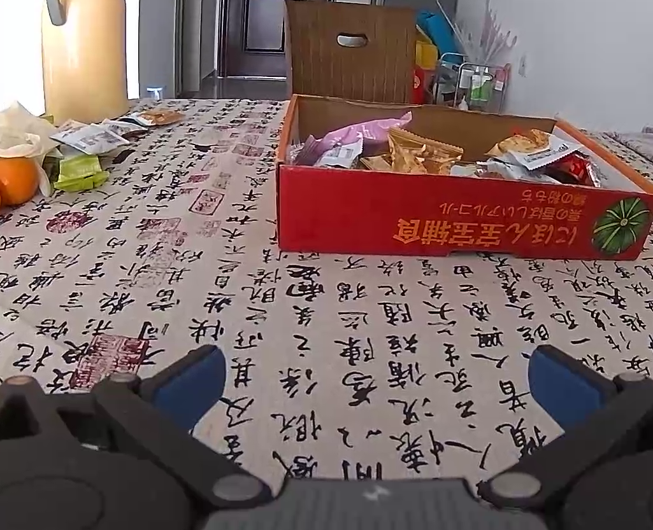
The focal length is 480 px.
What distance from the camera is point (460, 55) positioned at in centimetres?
244.3

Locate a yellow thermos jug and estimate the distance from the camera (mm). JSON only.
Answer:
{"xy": [86, 23], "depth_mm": 541}

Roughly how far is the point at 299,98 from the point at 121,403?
0.469 metres

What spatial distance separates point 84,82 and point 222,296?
0.482 metres

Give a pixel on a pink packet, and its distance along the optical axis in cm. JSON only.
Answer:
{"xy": [362, 130], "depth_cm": 36.7}

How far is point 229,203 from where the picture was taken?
0.419 meters

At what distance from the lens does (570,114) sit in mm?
1490

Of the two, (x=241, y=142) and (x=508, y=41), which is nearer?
(x=241, y=142)

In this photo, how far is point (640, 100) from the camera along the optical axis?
108.4 centimetres

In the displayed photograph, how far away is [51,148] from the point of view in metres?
0.426

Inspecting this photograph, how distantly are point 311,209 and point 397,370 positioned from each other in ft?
0.441

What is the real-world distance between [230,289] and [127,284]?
0.073 m

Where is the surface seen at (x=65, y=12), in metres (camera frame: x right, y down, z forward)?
(-0.372, -0.335, 0.517)

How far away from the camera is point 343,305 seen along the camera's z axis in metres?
0.304

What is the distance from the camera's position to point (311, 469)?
19.9 centimetres

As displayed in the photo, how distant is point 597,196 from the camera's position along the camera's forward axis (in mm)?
330

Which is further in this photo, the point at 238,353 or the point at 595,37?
the point at 595,37

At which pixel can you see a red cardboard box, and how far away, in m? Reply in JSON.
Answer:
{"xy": [464, 226], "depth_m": 0.344}

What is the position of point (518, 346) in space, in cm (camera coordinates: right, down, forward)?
(11.7, 5.2, 27.4)

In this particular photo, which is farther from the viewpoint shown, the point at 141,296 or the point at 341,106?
the point at 341,106
